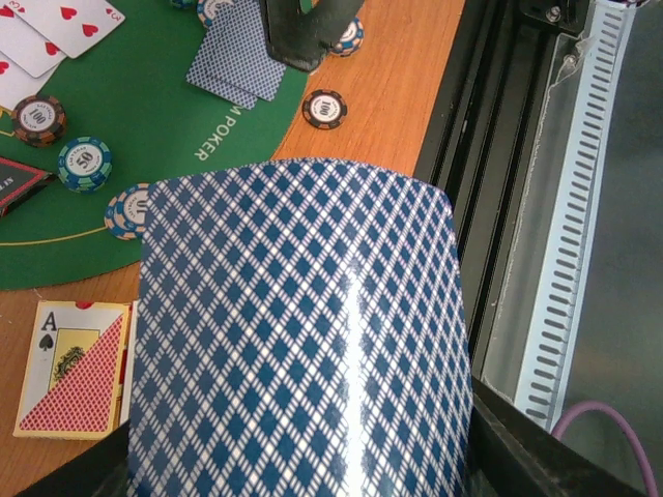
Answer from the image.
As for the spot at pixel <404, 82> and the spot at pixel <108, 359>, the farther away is the spot at pixel <404, 82>.
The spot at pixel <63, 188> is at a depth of 326 millimetres.
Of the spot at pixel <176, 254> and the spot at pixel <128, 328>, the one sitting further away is the spot at pixel <128, 328>.
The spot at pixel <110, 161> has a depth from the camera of 323 millimetres.
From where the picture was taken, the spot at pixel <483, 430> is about 69 millimetres away.
